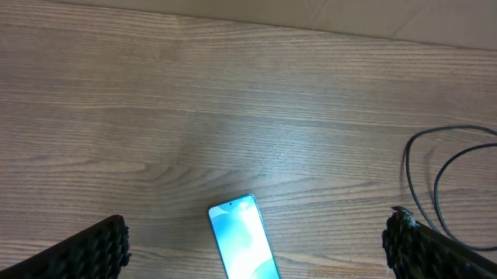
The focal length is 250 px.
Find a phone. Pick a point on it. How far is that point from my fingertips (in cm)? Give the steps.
Where the fingertips would meet: at (246, 229), depth ≈ 9.5 cm
Phone: at (235, 217), depth ≈ 38.4 cm
Forward = object depth − fingertip depth = 38.4 − 9.5 = 28.9 cm
Right of the fingertips ≈ -2.0 cm
Down from the fingertips ≈ 8.4 cm
Straight-line distance = √(forward² + right² + down²) = √(28.9² + (-2.0)² + 8.4²) = 30.2 cm
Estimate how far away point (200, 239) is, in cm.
38.3
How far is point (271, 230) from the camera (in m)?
0.393
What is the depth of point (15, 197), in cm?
36.9
